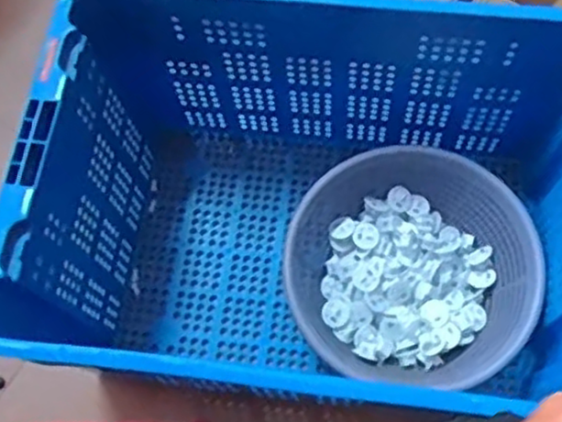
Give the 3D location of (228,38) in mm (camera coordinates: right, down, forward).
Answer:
(-59, -196, 786)

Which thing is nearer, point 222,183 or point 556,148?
point 556,148

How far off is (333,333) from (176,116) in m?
0.359

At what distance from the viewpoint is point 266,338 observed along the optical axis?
90.2 cm

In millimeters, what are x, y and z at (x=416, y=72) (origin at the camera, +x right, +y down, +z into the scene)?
(156, -160, 793)

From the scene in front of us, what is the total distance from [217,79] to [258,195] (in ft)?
0.586

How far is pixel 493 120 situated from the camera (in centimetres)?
87.2

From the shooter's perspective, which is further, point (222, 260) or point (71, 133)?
point (222, 260)

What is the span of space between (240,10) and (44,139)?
243mm

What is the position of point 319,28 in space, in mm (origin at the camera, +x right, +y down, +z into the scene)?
(42, -196, 746)

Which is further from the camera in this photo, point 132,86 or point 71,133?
point 132,86

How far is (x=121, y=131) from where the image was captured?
0.849m

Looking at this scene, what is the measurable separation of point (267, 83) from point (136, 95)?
167 millimetres

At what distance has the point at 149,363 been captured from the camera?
592 mm

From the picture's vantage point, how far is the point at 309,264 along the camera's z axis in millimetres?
918

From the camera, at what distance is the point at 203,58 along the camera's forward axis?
836 millimetres

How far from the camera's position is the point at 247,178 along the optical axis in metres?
0.980

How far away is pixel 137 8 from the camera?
75.3cm

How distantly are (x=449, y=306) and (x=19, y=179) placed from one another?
0.513 meters

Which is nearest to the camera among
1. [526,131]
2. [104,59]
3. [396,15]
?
[396,15]

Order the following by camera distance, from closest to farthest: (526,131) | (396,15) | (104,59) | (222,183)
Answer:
(396,15) < (104,59) < (526,131) < (222,183)

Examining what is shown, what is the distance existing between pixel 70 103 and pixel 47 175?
8.3 cm

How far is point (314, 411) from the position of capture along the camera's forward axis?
85.7 cm
